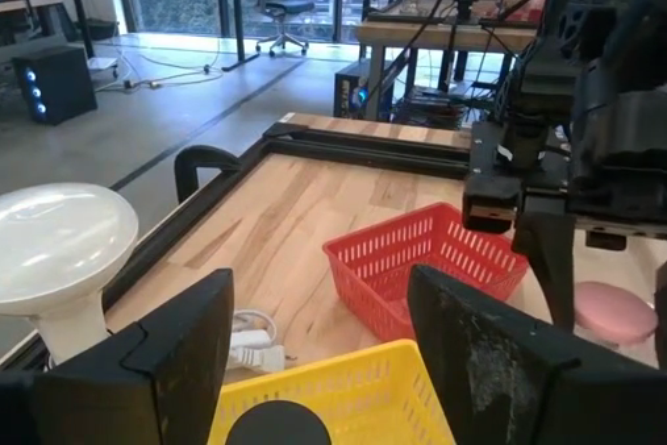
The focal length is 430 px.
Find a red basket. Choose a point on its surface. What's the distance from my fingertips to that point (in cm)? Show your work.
Where the fingertips would meet: at (326, 286), depth ≈ 11.0 cm
Red basket: at (422, 238), depth ≈ 43.6 cm
Forward = object depth - fingertip depth = 43.6 - 11.0 = 32.6 cm
Right of the fingertips ≈ 12.9 cm
Down from the fingertips ≈ 0.8 cm
Straight-line distance = sqrt(forward^2 + right^2 + down^2) = sqrt(32.6^2 + 12.9^2 + 0.8^2) = 35.1 cm
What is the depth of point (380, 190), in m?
0.579
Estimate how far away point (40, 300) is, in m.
0.184
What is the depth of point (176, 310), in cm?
7.8
